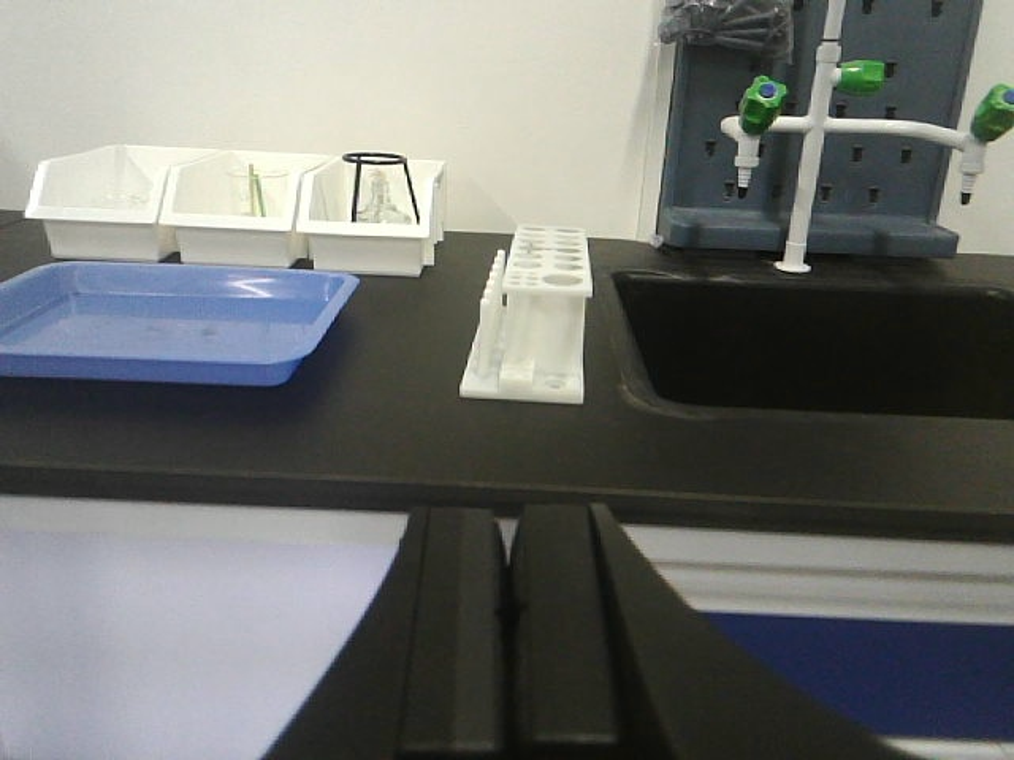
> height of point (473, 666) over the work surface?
206 mm.
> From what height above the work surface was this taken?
267 mm.
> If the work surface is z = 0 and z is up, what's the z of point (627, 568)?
203 mm.
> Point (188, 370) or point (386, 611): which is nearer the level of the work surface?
Point (188, 370).
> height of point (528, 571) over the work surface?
202 mm.
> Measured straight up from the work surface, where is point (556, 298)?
81 mm.
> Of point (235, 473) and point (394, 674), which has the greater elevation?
Point (394, 674).
